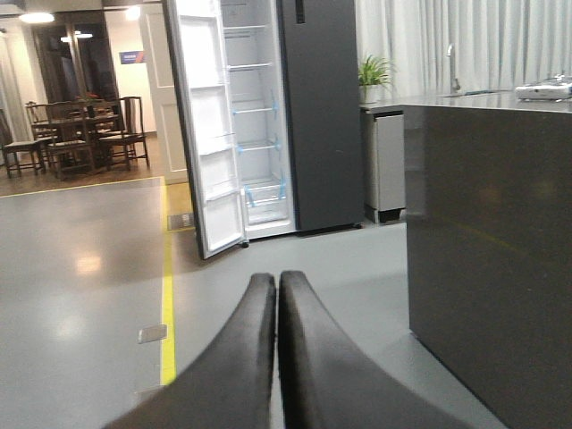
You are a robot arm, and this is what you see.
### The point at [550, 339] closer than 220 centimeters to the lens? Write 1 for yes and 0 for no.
1

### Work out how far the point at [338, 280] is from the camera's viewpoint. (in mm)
approx. 2215 millimeters

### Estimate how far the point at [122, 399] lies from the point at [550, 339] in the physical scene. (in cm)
approx. 129.0 centimeters

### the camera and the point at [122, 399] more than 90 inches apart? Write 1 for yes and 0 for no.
0

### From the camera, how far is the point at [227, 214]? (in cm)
approx. 264.4 centimeters

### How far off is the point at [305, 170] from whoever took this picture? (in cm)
approx. 278.2 centimeters

